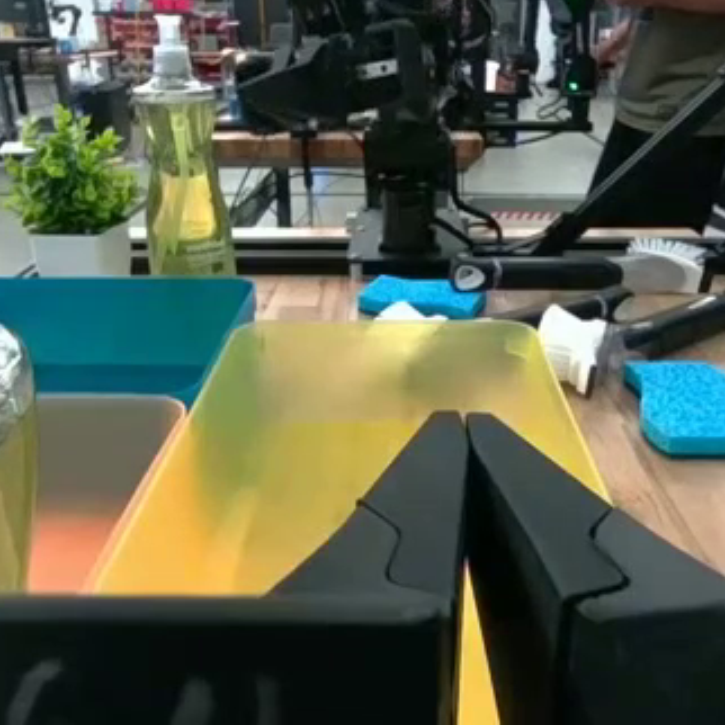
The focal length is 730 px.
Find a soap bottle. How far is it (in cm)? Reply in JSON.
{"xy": [188, 219], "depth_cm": 60.8}
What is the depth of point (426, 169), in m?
0.730
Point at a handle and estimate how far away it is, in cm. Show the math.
Position in the image: (478, 273)
Edges: (451, 273), (622, 273)
Span in pixels = 622 - 451 = 171 px
True span: about 17.8 cm
Distance = focal length * true span / span in pixels = 730 * 17.8 / 171 = 76.0 cm
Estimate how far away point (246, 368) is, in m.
0.454
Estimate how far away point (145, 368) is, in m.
0.508
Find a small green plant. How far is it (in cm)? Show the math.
Position in the image: (73, 197)
Edges: (46, 232), (92, 139)
Span in pixels = sqrt((92 - 46)^2 + (232 - 139)^2) = 104 px
True span: about 10.1 cm
Distance = focal length * true span / span in pixels = 730 * 10.1 / 104 = 70.9 cm
